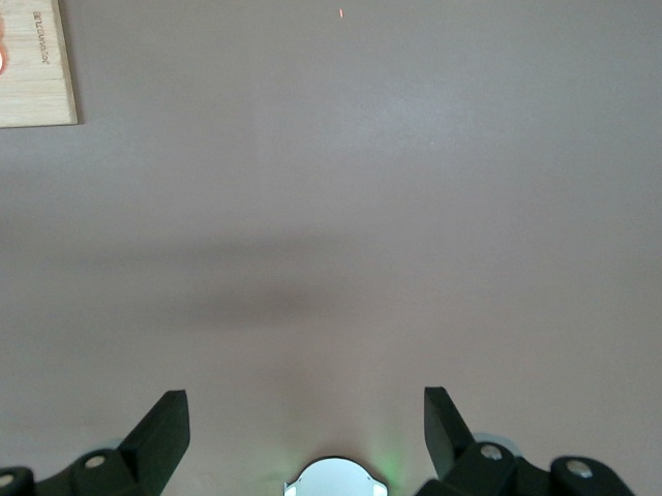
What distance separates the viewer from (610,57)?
57.2cm

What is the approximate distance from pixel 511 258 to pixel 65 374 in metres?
0.791

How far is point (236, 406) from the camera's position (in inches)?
27.90

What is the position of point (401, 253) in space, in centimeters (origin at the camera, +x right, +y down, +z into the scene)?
(10.9, 0.6, 64.3)

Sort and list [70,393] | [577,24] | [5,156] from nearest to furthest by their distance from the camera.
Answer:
[577,24], [5,156], [70,393]

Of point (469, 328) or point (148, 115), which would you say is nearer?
point (148, 115)

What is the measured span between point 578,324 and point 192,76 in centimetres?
73.0

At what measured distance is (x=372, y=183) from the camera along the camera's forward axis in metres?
0.620

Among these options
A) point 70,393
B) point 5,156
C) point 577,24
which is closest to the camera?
point 577,24

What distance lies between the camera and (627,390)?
68.2 cm

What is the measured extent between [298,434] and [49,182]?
0.595 m

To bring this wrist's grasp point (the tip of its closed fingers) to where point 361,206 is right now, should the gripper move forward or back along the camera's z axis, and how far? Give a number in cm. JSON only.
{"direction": "forward", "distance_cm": 46.4}

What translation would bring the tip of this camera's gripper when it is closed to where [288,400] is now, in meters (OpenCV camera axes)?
(-0.069, 0.206, 0.540)

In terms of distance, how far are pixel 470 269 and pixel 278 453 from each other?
0.475 meters

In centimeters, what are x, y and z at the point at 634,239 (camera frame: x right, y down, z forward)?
(47.6, -1.7, 62.7)

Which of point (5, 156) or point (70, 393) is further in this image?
point (70, 393)

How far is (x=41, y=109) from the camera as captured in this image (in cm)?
60.1

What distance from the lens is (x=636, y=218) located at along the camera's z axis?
0.620 m

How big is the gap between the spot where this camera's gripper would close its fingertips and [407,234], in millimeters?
496

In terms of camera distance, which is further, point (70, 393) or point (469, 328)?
point (70, 393)

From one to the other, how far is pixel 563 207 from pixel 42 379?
0.930 metres

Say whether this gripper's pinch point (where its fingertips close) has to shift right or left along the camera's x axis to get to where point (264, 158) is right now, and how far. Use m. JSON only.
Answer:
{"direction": "left", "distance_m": 0.096}

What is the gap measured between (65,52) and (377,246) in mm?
551

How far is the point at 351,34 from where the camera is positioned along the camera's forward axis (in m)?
0.576

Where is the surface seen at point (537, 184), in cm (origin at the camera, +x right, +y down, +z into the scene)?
(31.4, -10.1, 61.4)

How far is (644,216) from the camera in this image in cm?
61.9

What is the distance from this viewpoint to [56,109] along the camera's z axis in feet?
1.970
